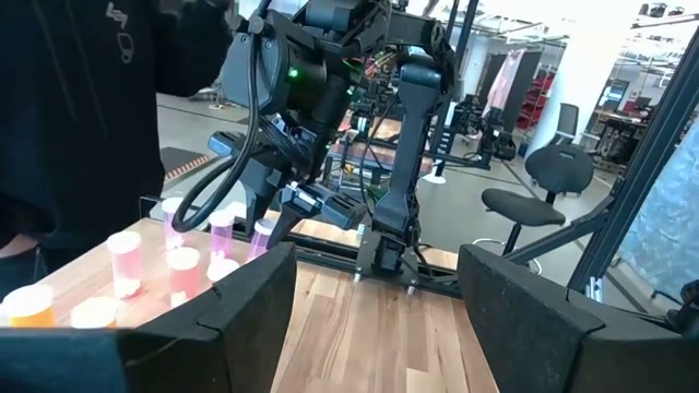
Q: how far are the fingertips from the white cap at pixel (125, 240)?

12.4 inches

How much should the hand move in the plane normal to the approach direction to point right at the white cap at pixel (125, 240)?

8.8 inches left, 3.7 inches down

